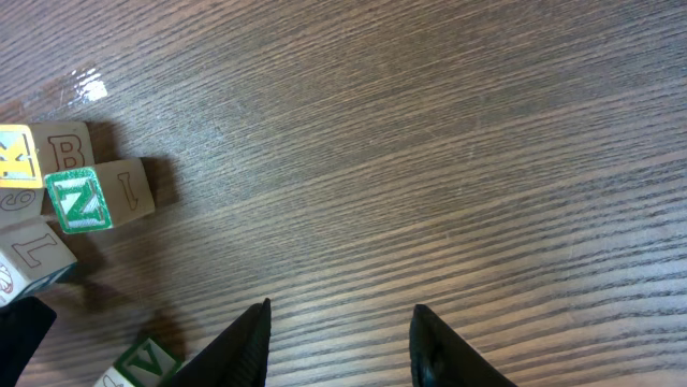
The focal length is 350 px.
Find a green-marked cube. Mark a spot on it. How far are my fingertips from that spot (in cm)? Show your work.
Where the fingertips would meet: pixel (339, 321), depth ≈ 9.5 cm
Green-marked cube: pixel (101, 197), depth ≈ 15.7 cm
Ahead = object depth - fingertip depth = 15.7 - 9.5 = 6.2 cm
Right of the fingertips ≈ -10.9 cm
Down from the fingertips ≈ -3.3 cm
Straight-line distance = √(ahead² + right² + down²) = √(6.2² + (-10.9)² + (-3.3)²) = 13.0 cm
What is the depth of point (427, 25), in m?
0.144
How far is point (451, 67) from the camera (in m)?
0.146
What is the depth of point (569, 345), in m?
0.165
